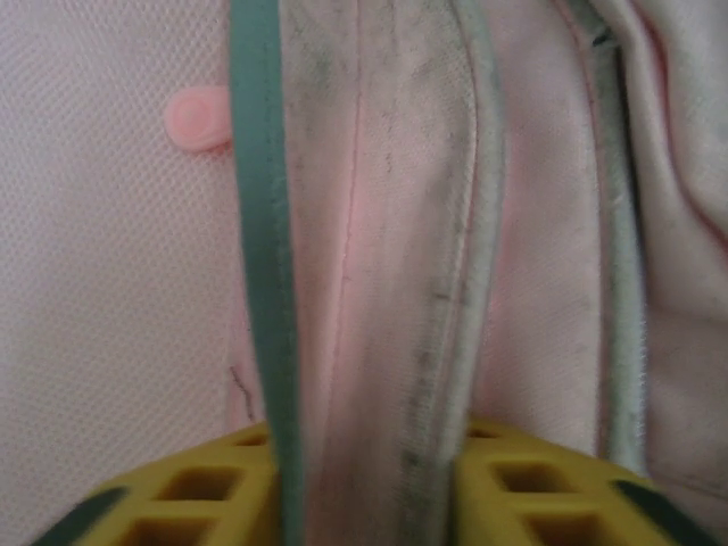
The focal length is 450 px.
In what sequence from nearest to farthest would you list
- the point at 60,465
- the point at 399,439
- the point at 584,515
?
the point at 584,515 → the point at 399,439 → the point at 60,465

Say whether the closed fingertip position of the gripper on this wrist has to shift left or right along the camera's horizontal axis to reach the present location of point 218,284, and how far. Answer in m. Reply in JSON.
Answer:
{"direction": "left", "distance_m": 0.032}

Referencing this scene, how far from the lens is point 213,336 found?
9.9 cm

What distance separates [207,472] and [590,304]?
0.07 metres

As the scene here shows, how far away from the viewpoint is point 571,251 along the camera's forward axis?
0.09 meters

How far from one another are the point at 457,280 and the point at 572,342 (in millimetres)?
25

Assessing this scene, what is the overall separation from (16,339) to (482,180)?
0.355 feet

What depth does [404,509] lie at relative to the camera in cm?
7.7

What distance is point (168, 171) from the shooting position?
0.10 m

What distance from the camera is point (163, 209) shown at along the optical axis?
0.10 metres

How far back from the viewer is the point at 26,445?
10.0 cm

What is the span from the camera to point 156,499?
6.2cm

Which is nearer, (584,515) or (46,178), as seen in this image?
(584,515)

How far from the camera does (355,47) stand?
0.09 m

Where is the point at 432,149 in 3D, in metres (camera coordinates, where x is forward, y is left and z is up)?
(0.084, -0.014, 0.023)

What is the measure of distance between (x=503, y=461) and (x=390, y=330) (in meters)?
0.03

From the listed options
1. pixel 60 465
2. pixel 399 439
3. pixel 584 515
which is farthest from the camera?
pixel 60 465

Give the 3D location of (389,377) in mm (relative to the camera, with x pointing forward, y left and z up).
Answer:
(83, -6, -20)

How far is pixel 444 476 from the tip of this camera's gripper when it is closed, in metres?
0.03

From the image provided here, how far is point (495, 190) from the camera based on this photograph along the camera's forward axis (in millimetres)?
80

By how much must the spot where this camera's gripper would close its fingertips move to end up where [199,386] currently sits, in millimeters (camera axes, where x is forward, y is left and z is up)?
(5, 36, 8)

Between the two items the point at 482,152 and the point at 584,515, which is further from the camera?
the point at 482,152

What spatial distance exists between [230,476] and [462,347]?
44mm

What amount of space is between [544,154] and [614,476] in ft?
0.19

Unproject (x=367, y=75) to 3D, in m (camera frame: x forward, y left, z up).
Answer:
(0.090, -0.002, 0.040)

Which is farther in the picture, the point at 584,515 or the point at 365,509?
the point at 365,509
